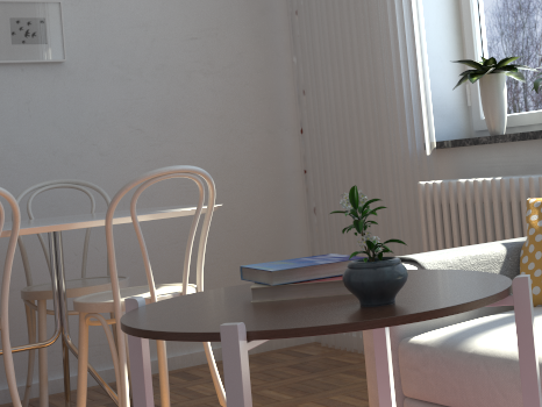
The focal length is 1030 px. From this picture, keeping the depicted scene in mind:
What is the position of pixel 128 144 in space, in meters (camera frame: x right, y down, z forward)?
(-0.65, -0.27, 4.82)

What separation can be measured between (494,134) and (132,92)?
1.77 meters

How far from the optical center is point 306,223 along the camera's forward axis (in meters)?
5.25

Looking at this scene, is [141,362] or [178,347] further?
[178,347]

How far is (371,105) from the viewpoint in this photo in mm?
4474

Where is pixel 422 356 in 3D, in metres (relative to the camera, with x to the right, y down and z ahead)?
(0.37, 0.37, 2.51)

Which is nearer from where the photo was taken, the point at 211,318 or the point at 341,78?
the point at 211,318

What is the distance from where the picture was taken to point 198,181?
3317 millimetres

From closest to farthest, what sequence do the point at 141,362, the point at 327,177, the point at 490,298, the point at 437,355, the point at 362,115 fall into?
the point at 490,298
the point at 141,362
the point at 437,355
the point at 362,115
the point at 327,177

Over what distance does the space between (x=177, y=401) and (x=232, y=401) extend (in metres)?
2.91

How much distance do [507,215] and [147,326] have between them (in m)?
2.28

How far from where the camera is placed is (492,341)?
93.0 inches

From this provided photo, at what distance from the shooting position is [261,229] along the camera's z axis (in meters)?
5.13

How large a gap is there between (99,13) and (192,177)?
5.75 feet

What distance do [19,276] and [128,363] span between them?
2.86 ft

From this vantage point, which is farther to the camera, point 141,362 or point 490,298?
point 141,362

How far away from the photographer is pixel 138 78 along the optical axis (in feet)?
15.9

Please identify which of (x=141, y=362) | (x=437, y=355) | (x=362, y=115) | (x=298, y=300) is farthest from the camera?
(x=362, y=115)

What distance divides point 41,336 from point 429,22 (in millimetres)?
1987

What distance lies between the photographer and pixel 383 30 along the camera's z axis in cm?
434

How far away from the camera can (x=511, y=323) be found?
2484 mm

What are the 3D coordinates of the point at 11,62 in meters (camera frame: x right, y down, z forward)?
(-1.11, -0.61, 4.52)

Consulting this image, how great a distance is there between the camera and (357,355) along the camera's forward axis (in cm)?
477
